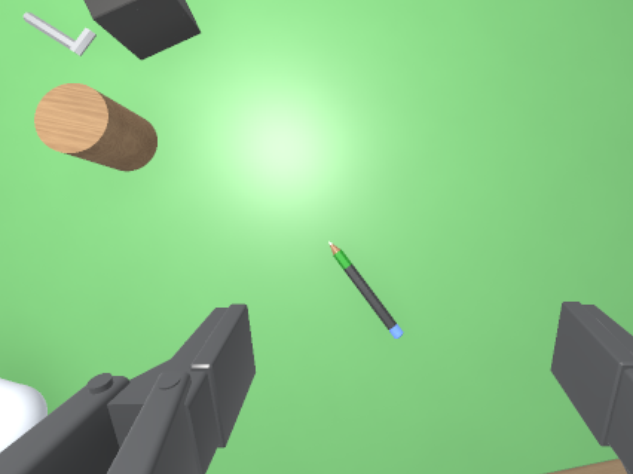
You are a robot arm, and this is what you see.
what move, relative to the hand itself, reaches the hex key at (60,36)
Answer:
Roughly 26.6 cm to the left, 11.9 cm up and 23.2 cm forward.
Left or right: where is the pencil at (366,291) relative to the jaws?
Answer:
Left, that's it.
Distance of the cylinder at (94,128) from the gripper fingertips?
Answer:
About 24.9 cm.
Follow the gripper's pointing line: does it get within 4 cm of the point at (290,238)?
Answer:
no
